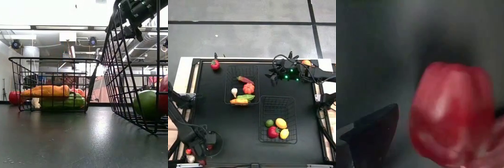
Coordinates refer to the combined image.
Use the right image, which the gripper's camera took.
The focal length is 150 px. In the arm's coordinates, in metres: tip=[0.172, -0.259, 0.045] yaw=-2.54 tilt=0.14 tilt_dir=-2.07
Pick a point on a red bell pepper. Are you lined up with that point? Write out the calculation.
Red bell pepper: at (451, 112)
Where the gripper would land: (456, 111)
Error right in the picture ≈ -0.004 m
Error up in the picture ≈ 0.001 m
Picture right, in the arm's axes = (cos(yaw), sin(yaw)) = (cos(-2.54), sin(-2.54)) = (-0.824, -0.566)
Picture up, in the arm's axes = (-sin(yaw), cos(yaw)) = (0.566, -0.824)
Move = error right * picture right + error up * picture up = -0.004 * (-0.824, -0.566) + 0.001 * (0.566, -0.824) = (0.004, 0.001) m
Target = tip + move = (0.172, -0.259) + (0.004, 0.001) = (0.176, -0.258) m
Distance to move = sqrt(0.004^2 + 0.001^2) = 0.004 m
Lined up (within 0.02 m)? 0.004 < 0.02, so yes
